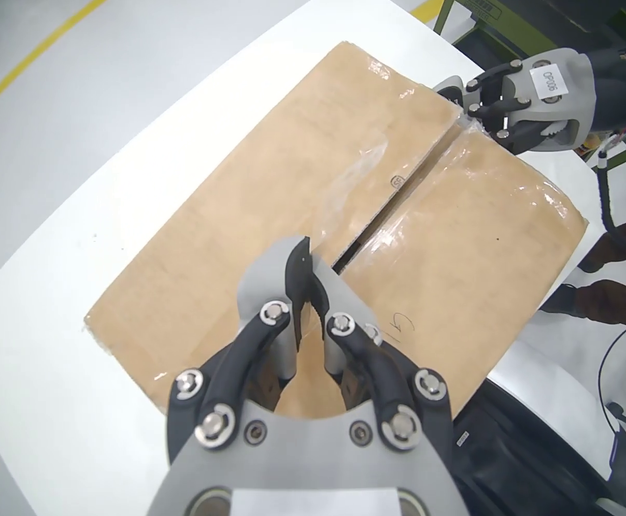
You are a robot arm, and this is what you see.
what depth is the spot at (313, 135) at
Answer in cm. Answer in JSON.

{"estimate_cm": 18.8}

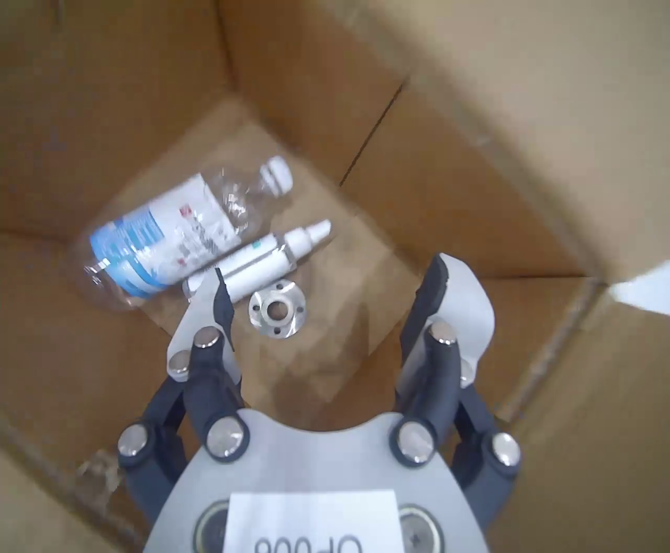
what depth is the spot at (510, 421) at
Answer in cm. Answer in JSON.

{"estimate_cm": 10.9}

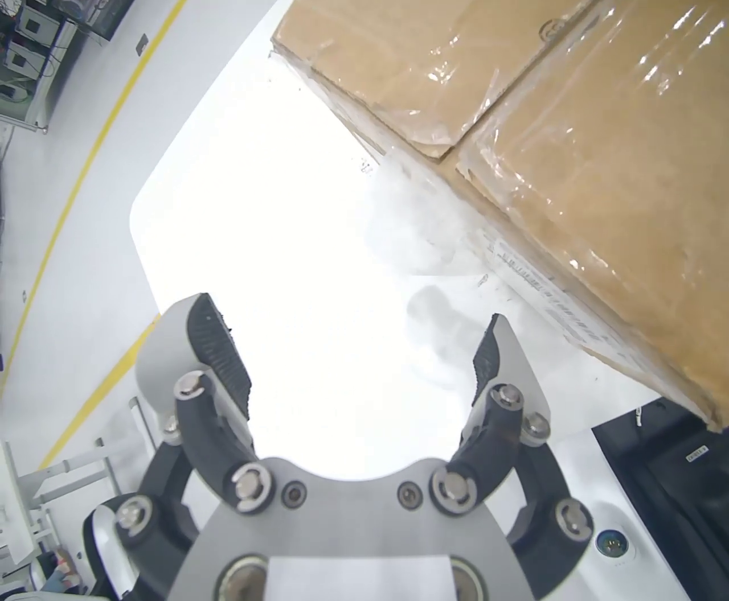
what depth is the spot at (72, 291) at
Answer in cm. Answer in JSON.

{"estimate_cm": 193.5}

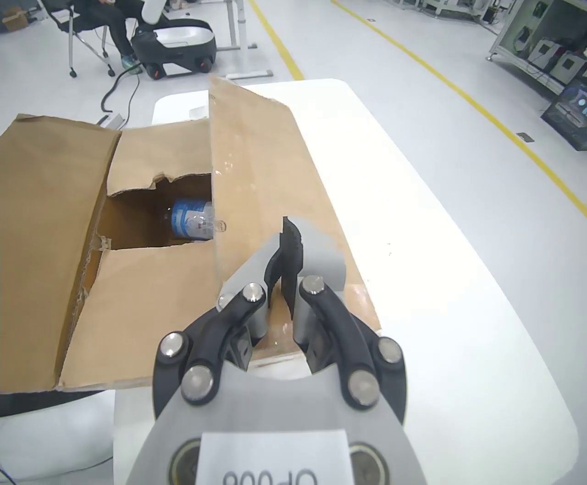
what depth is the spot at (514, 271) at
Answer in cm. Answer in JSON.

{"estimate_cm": 100.3}

